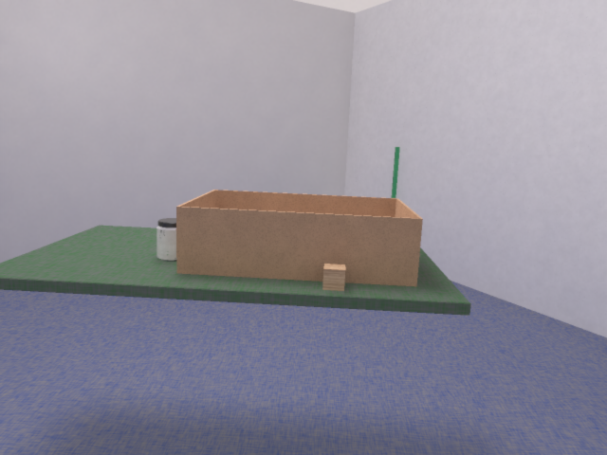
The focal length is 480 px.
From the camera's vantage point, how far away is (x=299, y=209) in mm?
1551

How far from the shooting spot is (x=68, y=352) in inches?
98.31

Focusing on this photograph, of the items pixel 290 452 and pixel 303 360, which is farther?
pixel 303 360

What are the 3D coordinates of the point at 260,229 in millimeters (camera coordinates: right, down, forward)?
(-106, 6, 1166)

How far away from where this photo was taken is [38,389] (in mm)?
2133

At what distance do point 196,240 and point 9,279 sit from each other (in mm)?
433

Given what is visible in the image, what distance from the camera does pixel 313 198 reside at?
1542mm

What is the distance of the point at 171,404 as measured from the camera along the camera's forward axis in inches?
81.06

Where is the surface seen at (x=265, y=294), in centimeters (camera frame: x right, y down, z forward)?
(-8.8, 15.3, 108.5)

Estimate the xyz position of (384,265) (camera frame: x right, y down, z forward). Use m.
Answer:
(0.199, 0.094, 1.168)

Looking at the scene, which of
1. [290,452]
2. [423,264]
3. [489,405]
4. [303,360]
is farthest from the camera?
[303,360]

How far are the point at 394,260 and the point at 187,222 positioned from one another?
0.517 m

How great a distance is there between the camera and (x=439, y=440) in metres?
1.890

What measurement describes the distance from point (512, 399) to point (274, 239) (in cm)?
167.3

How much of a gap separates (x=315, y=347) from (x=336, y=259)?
5.334 feet

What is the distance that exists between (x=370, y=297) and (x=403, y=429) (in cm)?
112.8

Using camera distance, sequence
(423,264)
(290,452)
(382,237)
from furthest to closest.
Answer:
1. (290,452)
2. (423,264)
3. (382,237)

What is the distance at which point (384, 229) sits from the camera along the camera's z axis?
1151mm

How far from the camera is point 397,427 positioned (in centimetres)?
196.6

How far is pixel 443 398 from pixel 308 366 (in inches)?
26.58

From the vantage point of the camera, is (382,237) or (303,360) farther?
(303,360)

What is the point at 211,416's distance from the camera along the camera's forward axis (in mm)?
1982
